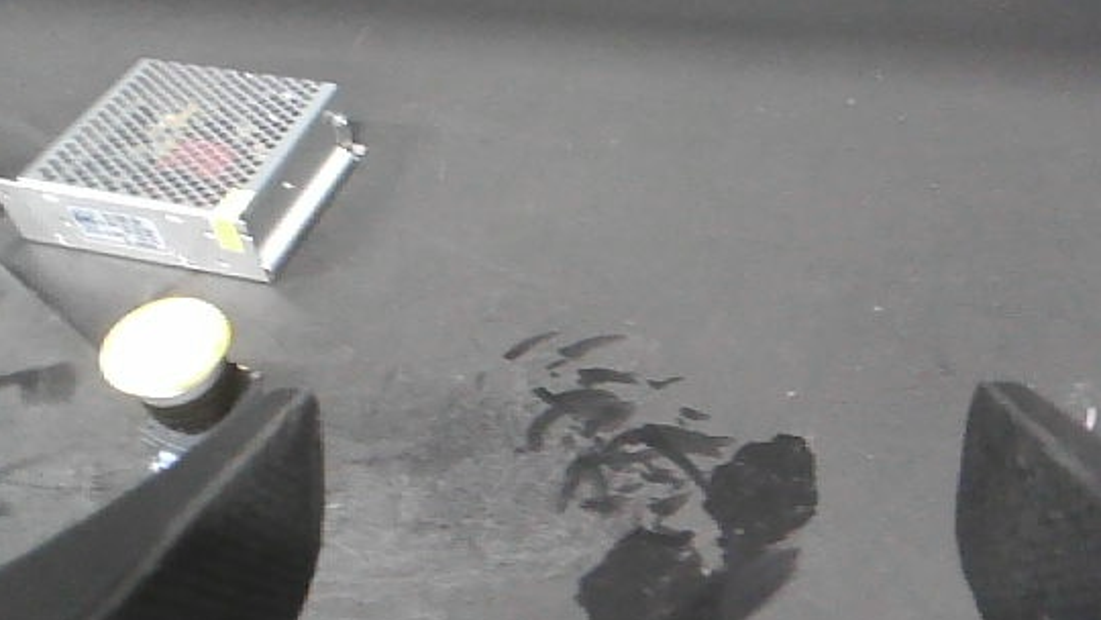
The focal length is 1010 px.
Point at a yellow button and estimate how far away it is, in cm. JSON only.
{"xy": [164, 353], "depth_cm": 33.0}
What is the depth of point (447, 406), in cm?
40.1
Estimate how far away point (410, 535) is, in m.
0.361
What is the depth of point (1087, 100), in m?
0.533
